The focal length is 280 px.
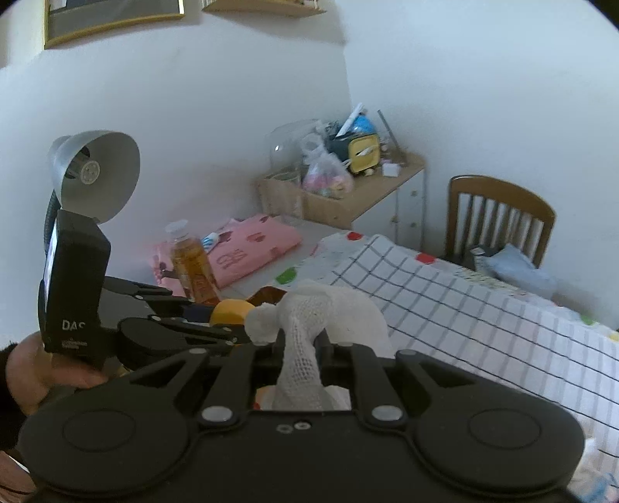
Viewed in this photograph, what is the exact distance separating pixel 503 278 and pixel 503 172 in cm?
43.0

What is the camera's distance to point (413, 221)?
1.114 m

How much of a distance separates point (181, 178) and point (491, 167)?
109.2 cm

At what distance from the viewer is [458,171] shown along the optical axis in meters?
1.008

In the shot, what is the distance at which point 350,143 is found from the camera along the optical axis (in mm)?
923

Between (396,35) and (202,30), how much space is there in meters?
0.750

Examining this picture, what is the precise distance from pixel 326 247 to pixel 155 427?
0.619 meters

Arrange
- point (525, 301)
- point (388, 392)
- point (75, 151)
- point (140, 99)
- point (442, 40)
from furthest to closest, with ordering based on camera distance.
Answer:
point (442, 40) > point (140, 99) > point (525, 301) > point (75, 151) > point (388, 392)

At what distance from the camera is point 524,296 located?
43.3 centimetres

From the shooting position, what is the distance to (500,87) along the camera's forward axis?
0.706 metres

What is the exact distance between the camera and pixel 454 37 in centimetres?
70.3

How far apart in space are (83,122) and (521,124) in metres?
1.345

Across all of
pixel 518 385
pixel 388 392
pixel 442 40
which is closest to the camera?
pixel 388 392

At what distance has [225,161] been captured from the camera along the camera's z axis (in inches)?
31.90

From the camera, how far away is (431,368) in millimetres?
78

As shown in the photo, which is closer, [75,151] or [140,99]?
[75,151]

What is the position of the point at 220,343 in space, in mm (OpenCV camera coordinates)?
(-62, 60, 204)

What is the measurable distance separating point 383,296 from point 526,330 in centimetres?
27.7

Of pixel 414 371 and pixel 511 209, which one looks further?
pixel 511 209

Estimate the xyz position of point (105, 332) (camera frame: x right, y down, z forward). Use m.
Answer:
(-0.123, 0.043, 0.146)

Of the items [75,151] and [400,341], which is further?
[400,341]

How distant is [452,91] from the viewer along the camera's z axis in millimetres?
845

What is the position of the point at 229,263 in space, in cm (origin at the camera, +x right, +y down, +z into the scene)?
(-17.0, -0.1, 65.1)
